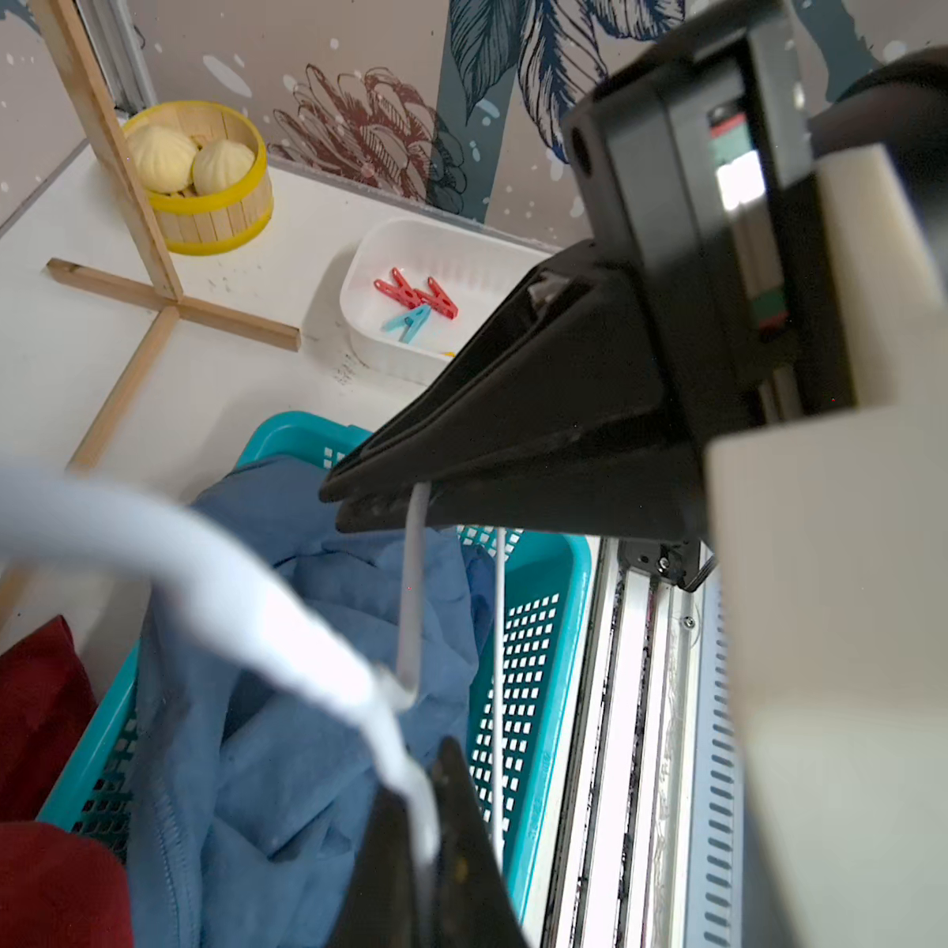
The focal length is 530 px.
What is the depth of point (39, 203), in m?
0.619
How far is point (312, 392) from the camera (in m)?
0.540
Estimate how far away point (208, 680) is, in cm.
28.5
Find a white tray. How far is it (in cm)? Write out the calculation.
Position in the image: (478, 265)
Edge pixels: (357, 354), (469, 231)
Apparent size = sqrt((469 - 357)^2 + (354 - 231)^2) = 166 px
Real size: about 18.2 cm
Depth = focal length * real size / apparent size = 530 * 18.2 / 166 = 58.1 cm
